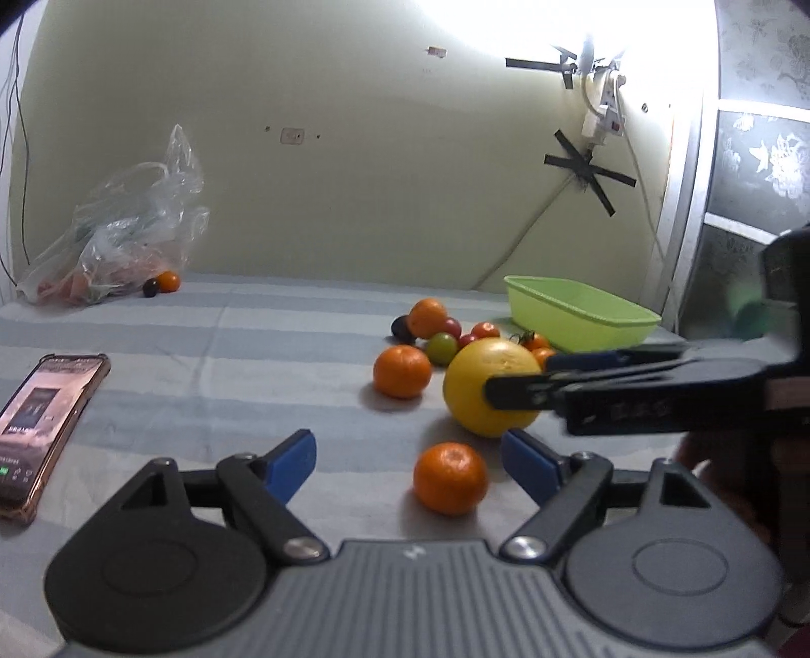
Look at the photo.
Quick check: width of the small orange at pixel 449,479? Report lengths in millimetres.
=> Around 37 millimetres across.
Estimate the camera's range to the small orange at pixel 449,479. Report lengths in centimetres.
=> 16.9 centimetres.
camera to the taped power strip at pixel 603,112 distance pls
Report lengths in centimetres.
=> Depth: 47.4 centimetres.
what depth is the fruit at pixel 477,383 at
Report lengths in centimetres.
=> About 21.4 centimetres from the camera.
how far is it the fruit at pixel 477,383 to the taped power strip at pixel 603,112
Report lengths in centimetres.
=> It comes to 55.9 centimetres.
